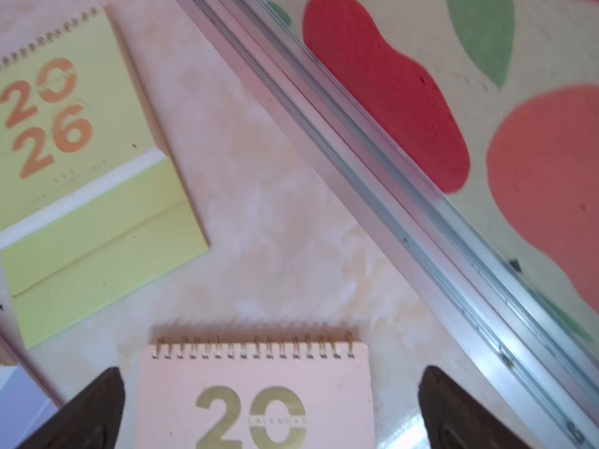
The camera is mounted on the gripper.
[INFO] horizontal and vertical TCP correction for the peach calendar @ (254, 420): left 0 inches and down 5 inches
